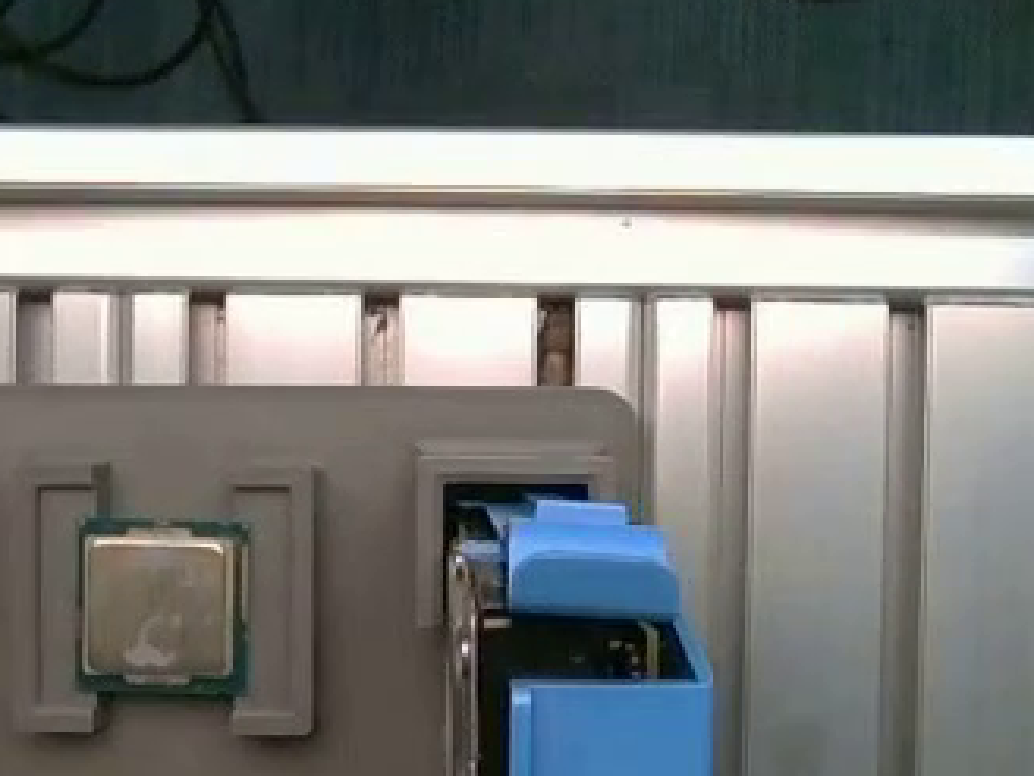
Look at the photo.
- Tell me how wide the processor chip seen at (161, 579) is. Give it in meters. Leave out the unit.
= 0.034
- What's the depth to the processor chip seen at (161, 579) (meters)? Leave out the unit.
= 0.264
